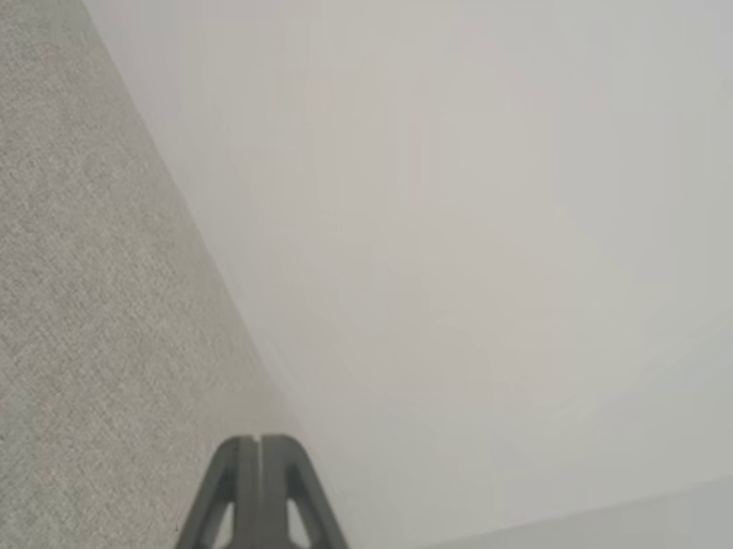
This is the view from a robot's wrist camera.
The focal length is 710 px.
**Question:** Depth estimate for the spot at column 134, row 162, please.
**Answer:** 39.5cm

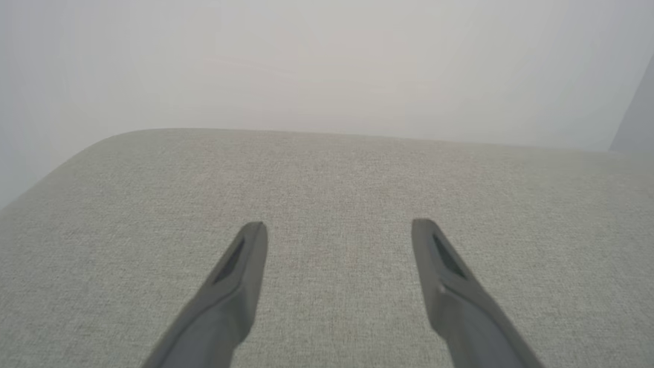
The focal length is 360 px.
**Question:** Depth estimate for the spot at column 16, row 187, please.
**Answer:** 83.5cm

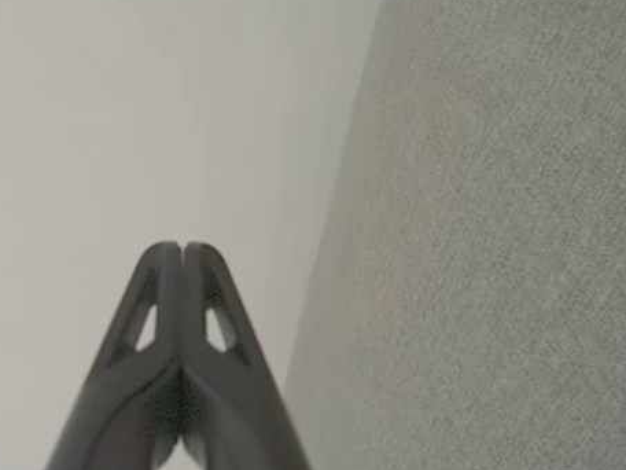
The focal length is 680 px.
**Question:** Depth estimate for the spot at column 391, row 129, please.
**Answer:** 32.9cm

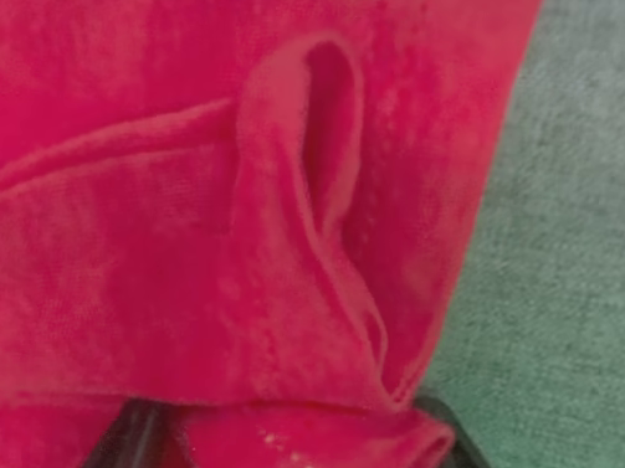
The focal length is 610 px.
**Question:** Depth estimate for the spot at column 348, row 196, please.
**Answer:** 8.9cm

